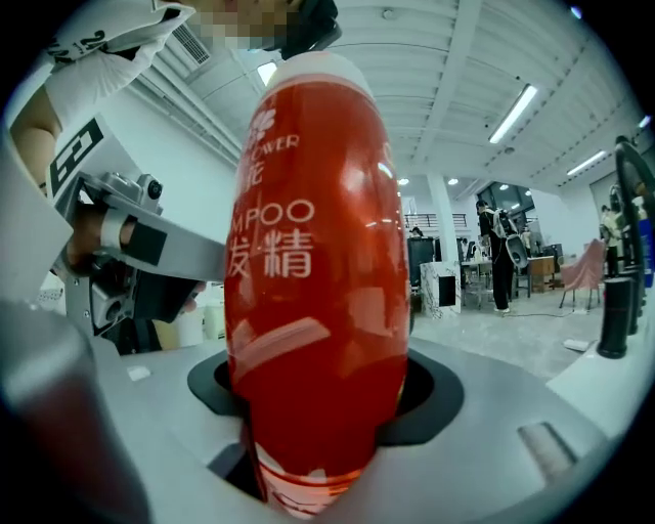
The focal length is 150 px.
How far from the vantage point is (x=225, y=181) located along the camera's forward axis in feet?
7.00

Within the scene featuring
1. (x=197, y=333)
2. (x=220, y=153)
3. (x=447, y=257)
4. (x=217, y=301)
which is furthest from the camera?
(x=447, y=257)

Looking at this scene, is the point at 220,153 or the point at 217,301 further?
the point at 220,153

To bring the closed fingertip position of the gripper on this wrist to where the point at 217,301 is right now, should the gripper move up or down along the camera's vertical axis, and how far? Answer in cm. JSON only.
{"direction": "down", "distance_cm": 38.3}

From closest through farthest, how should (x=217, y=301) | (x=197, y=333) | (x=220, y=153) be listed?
(x=197, y=333) < (x=217, y=301) < (x=220, y=153)

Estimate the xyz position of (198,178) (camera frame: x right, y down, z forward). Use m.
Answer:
(-1.756, -1.111, 1.630)

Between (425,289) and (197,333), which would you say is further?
(425,289)

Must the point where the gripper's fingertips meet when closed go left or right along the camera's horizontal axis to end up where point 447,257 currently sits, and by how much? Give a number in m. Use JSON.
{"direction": "right", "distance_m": 1.994}

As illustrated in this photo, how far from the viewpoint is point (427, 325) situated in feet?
5.11

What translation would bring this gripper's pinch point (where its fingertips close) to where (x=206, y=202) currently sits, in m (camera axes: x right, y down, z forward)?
(-1.692, -0.866, 1.706)

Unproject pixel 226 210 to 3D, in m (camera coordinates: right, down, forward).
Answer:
(-1.606, -0.794, 2.208)

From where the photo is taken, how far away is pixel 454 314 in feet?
5.46

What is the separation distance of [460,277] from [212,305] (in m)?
2.98

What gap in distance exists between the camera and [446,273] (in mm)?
1780

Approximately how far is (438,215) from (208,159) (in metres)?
3.89

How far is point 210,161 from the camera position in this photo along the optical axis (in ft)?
5.83

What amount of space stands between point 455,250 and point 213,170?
4.05 m

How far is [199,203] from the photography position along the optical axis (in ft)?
5.58

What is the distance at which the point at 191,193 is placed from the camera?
1.58 meters

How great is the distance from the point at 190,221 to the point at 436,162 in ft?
13.74

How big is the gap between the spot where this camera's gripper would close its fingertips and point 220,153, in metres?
2.79

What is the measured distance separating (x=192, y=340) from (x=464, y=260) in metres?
3.96

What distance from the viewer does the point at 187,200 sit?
1527 mm

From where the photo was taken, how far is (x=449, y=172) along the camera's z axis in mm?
2327

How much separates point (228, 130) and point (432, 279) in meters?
3.44

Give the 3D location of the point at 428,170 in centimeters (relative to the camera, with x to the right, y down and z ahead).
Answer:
(196.0, -169.7, 240.2)
